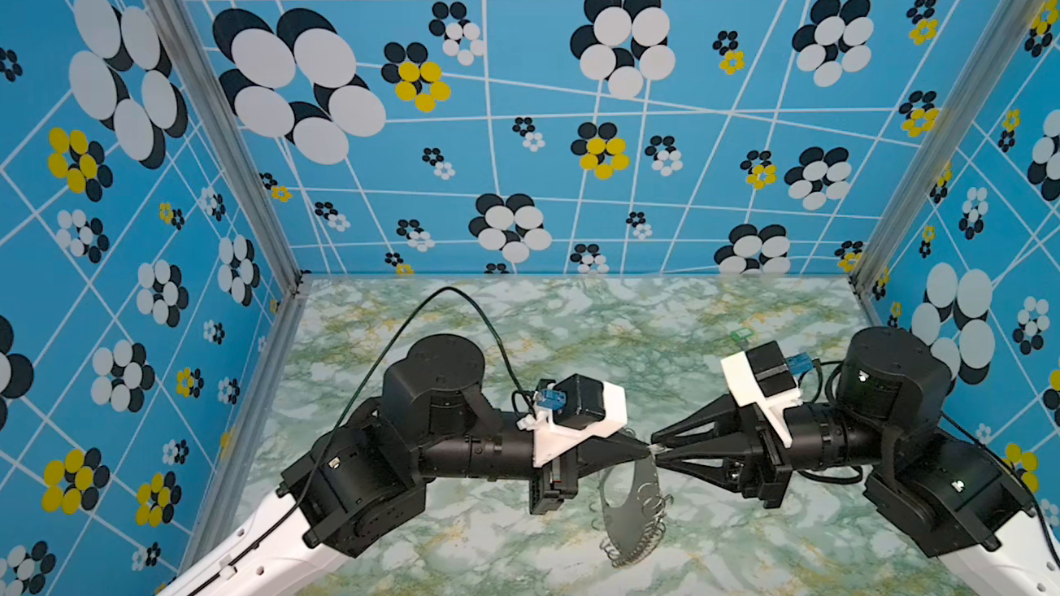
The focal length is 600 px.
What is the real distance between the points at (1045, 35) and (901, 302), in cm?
48.3
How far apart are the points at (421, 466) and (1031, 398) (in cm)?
86.7
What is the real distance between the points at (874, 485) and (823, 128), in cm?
72.9
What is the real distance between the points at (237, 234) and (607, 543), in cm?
83.9
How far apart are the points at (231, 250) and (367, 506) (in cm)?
81.3
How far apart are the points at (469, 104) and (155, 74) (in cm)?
44.8
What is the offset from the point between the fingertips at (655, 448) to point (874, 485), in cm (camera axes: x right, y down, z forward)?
16.4, 1.8, -5.6
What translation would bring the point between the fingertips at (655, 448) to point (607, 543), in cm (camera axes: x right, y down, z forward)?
-2.9, 12.8, 12.2
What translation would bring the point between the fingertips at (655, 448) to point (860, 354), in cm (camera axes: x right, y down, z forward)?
14.4, -8.6, -7.2
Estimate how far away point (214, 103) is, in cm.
93.8
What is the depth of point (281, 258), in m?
1.19
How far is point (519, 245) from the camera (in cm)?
120.9
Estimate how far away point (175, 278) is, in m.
0.89
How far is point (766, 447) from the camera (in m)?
0.49
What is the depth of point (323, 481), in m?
0.43
